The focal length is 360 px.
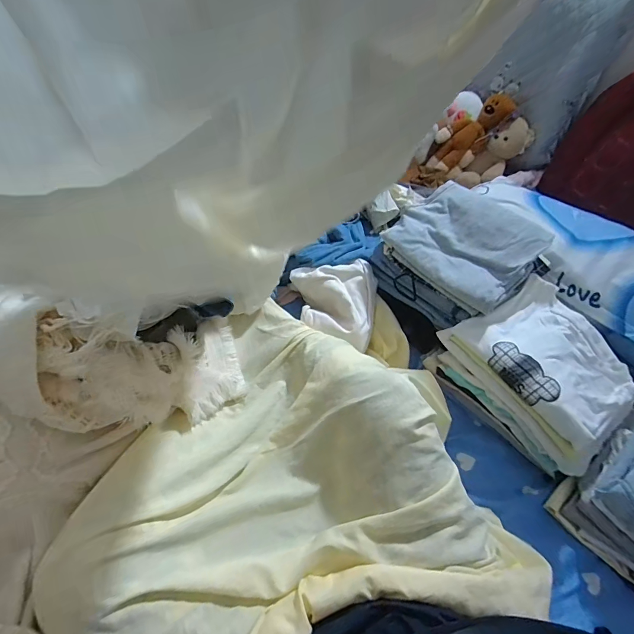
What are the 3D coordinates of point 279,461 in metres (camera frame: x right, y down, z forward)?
(-0.057, 0.223, 0.555)

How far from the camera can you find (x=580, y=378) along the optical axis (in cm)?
59.3

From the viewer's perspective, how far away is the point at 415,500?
1.489 feet

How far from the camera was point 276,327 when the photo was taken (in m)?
0.704

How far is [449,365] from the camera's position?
688mm

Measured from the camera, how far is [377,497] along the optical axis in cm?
46.7

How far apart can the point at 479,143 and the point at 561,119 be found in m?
0.231

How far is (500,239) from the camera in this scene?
680 mm

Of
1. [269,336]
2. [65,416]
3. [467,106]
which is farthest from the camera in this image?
[467,106]

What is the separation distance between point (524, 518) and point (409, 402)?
310 millimetres

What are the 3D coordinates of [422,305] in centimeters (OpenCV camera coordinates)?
(21.9, -2.4, 74.6)

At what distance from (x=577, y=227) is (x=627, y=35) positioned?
1.770 ft

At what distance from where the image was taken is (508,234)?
26.78 inches

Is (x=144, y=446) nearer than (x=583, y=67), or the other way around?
(x=144, y=446)

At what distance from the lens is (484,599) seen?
1.321ft

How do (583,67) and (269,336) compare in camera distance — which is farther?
(583,67)

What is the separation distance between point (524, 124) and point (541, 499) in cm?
110.8

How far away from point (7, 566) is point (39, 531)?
0.036m

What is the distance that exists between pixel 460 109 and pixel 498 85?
0.133m

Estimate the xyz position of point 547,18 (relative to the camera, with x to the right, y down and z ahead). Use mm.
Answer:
(658, -855, 1030)

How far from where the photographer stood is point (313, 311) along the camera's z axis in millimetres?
740

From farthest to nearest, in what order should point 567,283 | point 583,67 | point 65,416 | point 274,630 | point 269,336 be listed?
point 583,67 > point 567,283 > point 269,336 > point 65,416 > point 274,630

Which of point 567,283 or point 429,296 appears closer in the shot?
point 429,296
